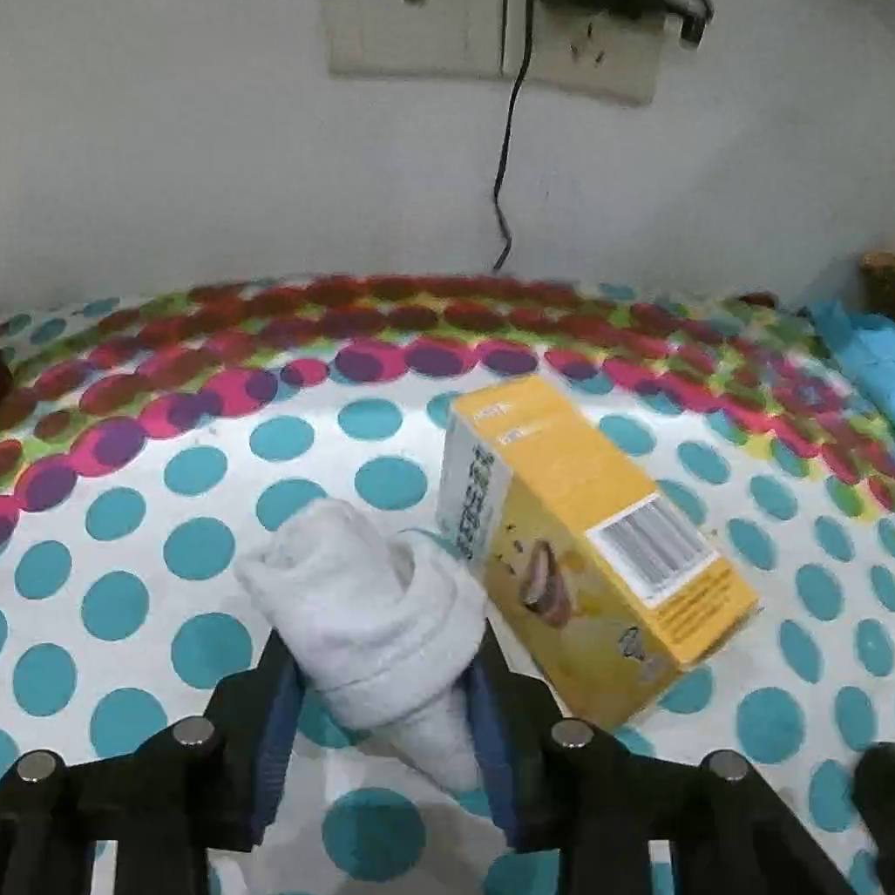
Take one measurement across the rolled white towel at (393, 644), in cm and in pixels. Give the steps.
Actual size ≈ 3.9 cm
Endpoints: (323, 697), (476, 583)
Size in pixels = √((476 − 323)² + (697 − 583)²) = 191 px
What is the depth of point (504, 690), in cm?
9.0
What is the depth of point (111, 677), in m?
0.134
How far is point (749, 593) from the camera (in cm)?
9.4
